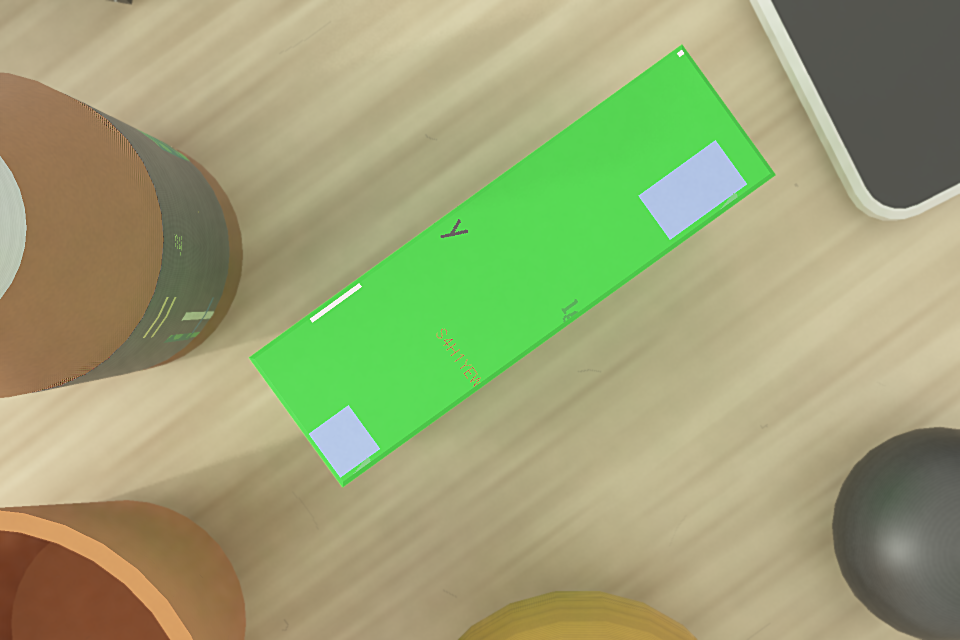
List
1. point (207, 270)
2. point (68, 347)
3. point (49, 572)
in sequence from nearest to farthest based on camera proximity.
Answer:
point (68, 347) → point (207, 270) → point (49, 572)

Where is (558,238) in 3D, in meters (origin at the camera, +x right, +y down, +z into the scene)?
(0.013, -0.013, 0.204)

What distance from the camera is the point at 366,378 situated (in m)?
0.20

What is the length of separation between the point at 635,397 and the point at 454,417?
0.04m

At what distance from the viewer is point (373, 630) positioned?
27.6cm

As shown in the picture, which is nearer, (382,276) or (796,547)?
(382,276)

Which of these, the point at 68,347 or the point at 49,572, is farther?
the point at 49,572

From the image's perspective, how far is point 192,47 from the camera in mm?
274

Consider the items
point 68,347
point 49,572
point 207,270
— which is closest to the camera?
point 68,347

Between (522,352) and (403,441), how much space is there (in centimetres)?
2.4

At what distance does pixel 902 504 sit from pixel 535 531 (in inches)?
3.04

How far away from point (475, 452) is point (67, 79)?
119mm

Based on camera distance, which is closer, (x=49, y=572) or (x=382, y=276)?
(x=382, y=276)

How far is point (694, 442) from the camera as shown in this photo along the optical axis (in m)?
0.28

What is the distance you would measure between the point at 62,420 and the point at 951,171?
19.6 cm

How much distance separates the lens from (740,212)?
27.4 centimetres

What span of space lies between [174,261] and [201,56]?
76 millimetres

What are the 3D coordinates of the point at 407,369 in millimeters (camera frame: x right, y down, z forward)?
(-12, 8, 204)

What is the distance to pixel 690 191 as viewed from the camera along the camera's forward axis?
0.20m

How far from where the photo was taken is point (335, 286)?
0.28 meters

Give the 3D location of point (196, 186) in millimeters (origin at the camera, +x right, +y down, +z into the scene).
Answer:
(-54, -25, 243)

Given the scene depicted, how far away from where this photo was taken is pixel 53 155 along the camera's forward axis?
0.18 meters

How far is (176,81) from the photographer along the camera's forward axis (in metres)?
0.28
